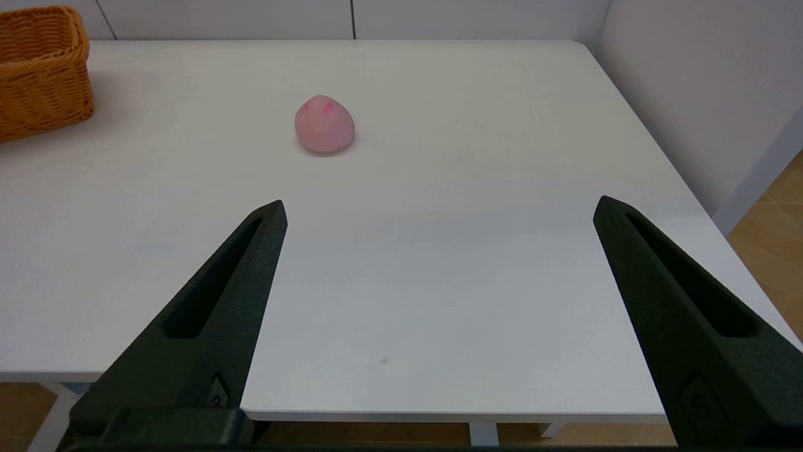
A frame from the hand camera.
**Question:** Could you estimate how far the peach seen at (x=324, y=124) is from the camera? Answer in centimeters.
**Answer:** The camera is 41.7 cm from the peach seen at (x=324, y=124).

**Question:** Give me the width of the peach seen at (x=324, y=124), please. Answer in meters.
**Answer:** I'd estimate 0.062 m.

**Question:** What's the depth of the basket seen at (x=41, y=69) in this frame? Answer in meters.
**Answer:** Somewhere near 0.430 m.

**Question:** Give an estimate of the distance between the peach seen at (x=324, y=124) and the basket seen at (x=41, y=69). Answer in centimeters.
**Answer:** 31.1 cm or so.

